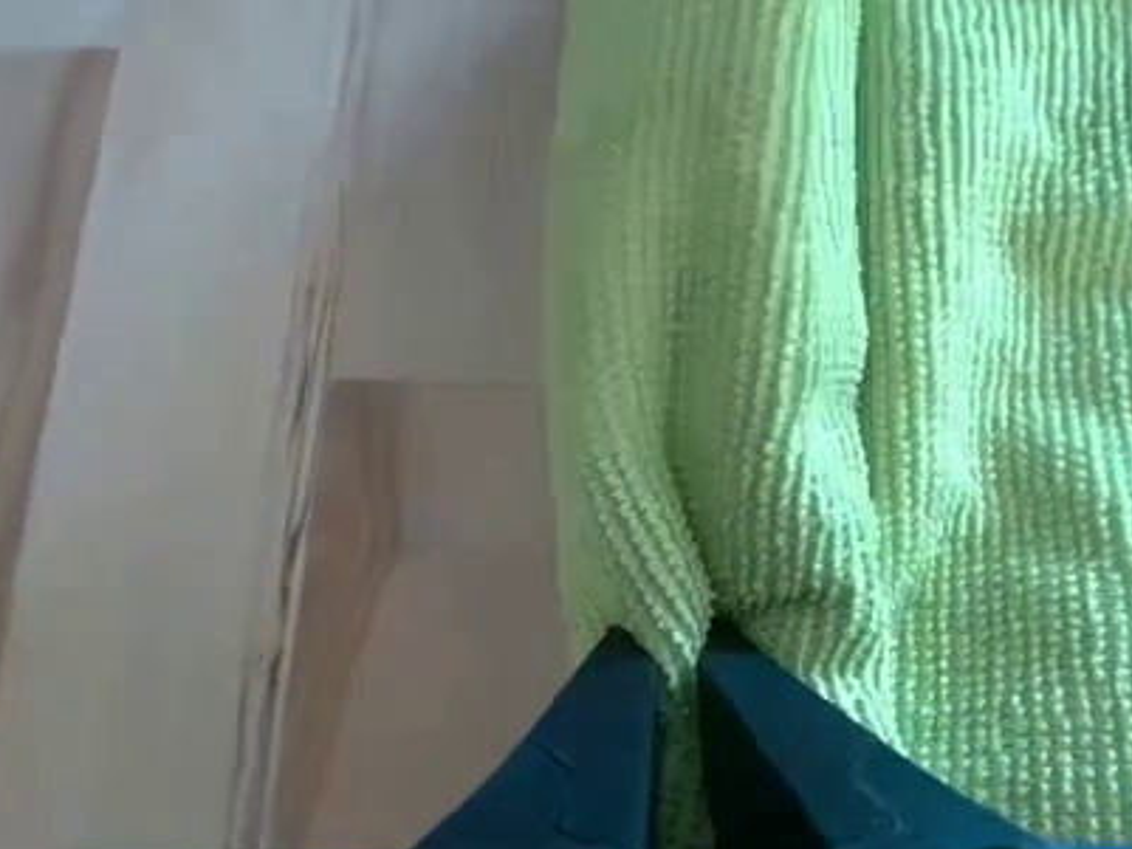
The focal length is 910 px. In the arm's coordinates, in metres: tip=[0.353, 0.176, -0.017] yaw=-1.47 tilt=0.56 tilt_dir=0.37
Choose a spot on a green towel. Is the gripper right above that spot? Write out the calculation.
Green towel: pixel (1017, 263)
Where the gripper would land: (681, 666)
Error right in the image ~ 0.043 m
Error up in the image ~ 0.052 m
Image right, in the arm's axes = (cos(yaw), sin(yaw)) = (cos(-1.47), sin(-1.47)) = (0.101, -0.995)
Image up, in the arm's axes = (-sin(yaw), cos(yaw)) = (0.995, 0.101)
Move = error right * image right + error up * image up = 0.043 * (0.101, -0.995) + 0.052 * (0.995, 0.101) = (0.056, -0.038) m
New position = tip + move = (0.353, 0.176) + (0.056, -0.038) = (0.409, 0.138) m
Length of the move = sqrt(0.056**2 + (-0.038)**2) = 0.068 m
Lined up (within 0.02 m)? 0.068 >= 0.02, so no
